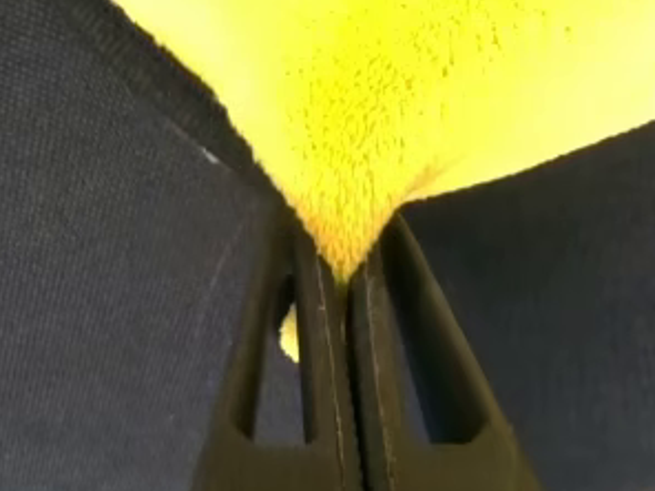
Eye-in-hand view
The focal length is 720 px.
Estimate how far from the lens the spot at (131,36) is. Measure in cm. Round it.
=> 17 cm
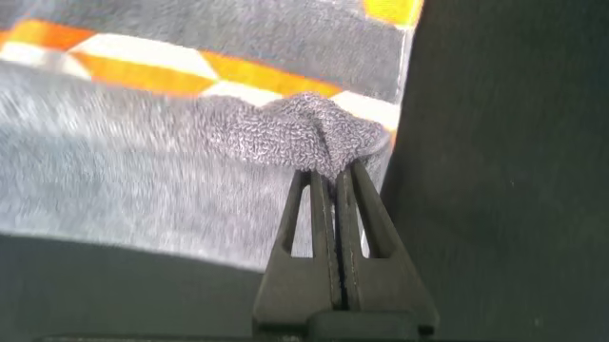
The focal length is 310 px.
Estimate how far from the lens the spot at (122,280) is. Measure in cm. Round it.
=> 22 cm
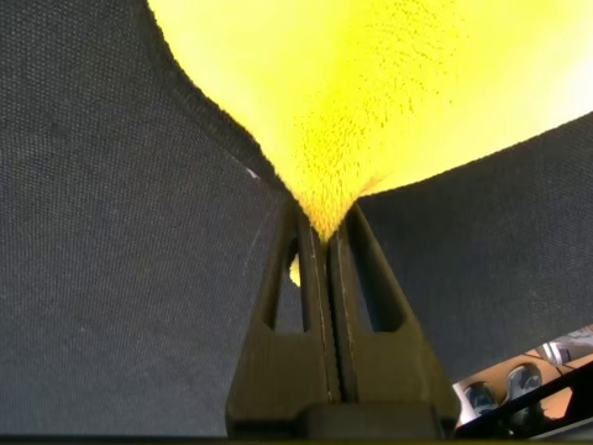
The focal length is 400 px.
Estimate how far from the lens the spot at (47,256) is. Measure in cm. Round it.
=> 21 cm
